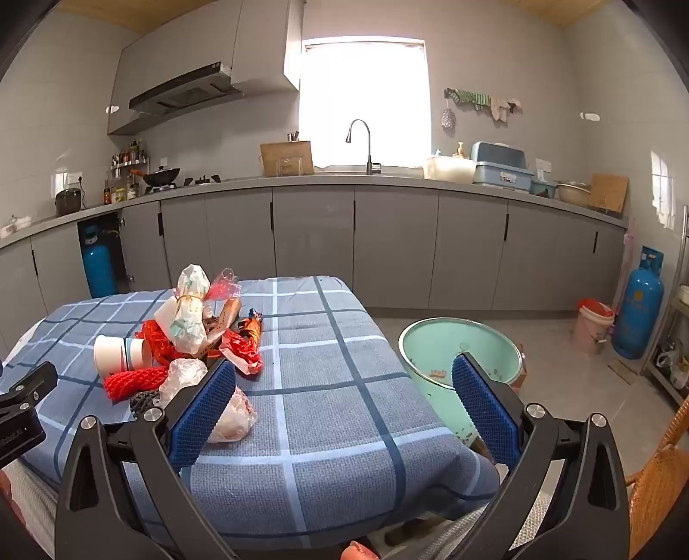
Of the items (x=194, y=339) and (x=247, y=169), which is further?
(x=247, y=169)

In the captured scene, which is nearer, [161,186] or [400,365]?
[400,365]

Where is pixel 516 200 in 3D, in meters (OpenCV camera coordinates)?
(0.955, -0.451, 1.169)

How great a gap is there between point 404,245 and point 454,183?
0.42 m

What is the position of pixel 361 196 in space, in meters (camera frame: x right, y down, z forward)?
(0.103, -0.428, 1.272)

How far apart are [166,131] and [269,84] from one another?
114.1 centimetres

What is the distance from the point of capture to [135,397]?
215mm

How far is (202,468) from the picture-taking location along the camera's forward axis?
0.620ft

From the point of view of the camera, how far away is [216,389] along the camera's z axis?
0.09 m

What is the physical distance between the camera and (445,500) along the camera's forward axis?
0.21 metres

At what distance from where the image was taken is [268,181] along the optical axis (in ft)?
4.21

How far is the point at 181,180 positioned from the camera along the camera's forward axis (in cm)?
186.3

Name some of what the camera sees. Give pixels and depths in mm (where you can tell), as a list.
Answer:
- mint-green basin (457, 345): 505 mm
- wicker chair (659, 487)
- red-lidded bucket (592, 321)
- counter (388, 181): 1220 mm
- crumpled pinkish bag (235, 416): 227 mm
- sink tap (370, 167): 1600 mm

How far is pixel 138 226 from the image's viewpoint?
1.44m

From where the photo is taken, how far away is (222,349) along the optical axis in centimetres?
34.8

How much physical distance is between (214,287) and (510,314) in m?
1.62

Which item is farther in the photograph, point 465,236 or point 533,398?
point 465,236

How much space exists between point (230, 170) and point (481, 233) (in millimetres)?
1807
